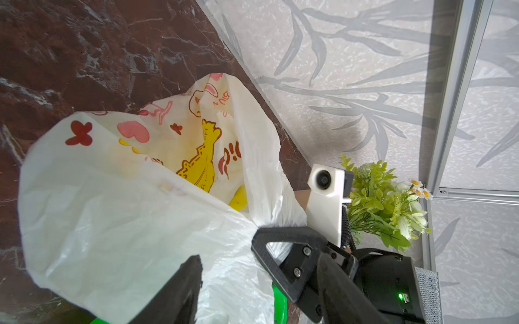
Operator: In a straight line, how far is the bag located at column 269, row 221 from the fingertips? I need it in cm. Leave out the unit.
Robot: 7.0
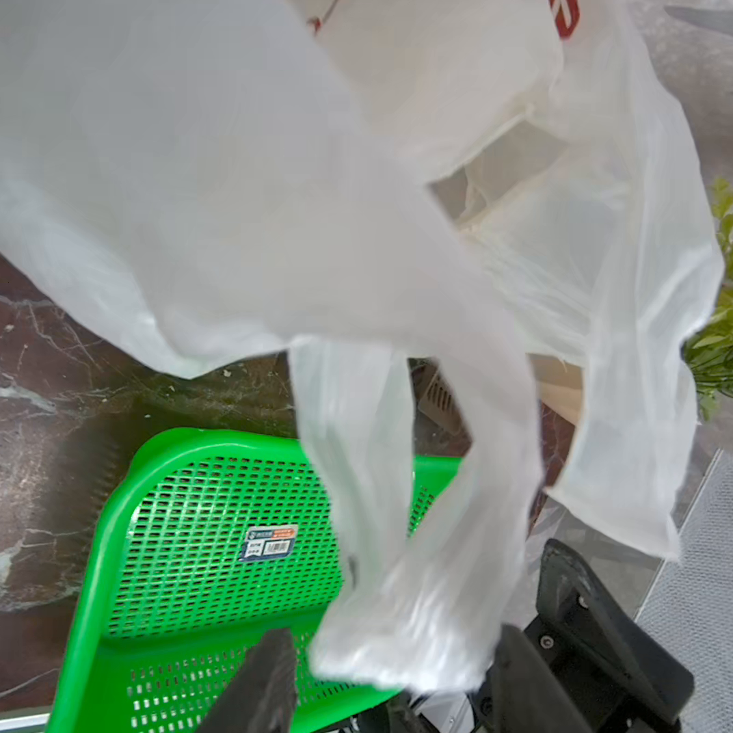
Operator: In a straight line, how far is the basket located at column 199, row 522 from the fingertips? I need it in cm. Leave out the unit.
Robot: 34.5
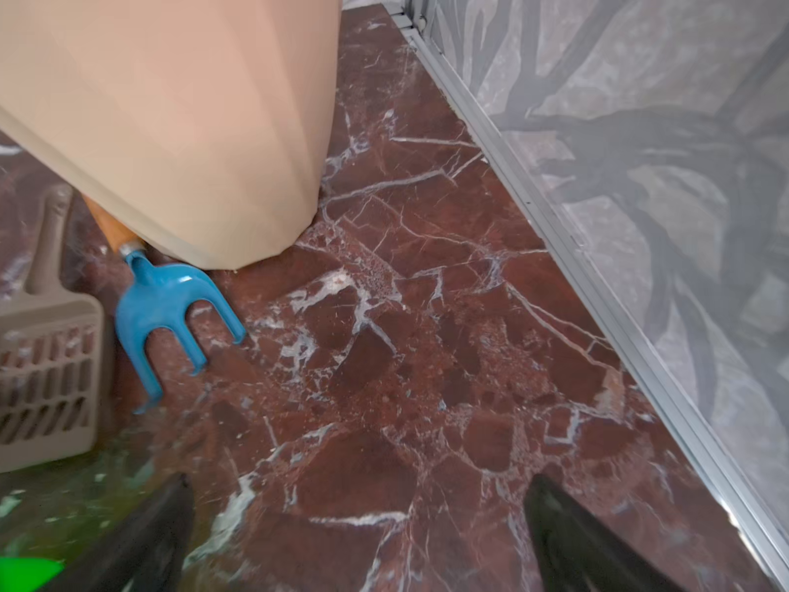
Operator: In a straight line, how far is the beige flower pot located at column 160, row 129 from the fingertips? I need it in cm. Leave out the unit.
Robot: 14.1
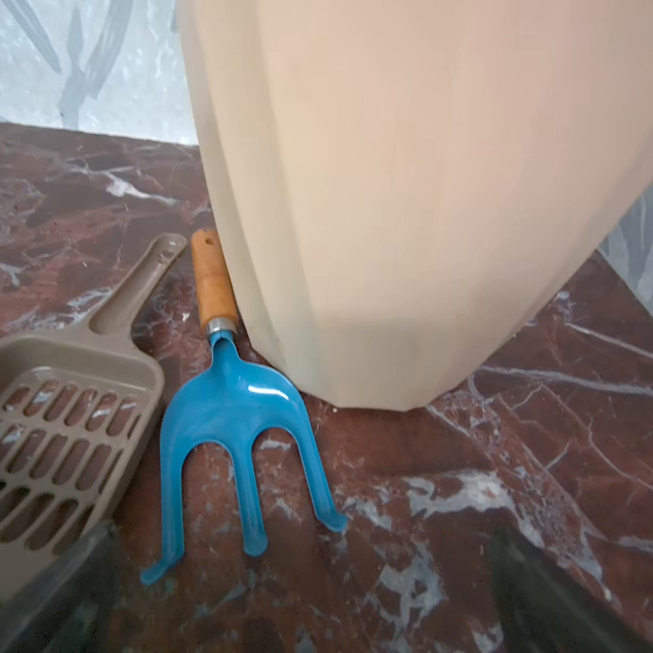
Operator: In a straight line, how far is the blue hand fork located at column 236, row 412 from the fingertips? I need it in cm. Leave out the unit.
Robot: 9.5
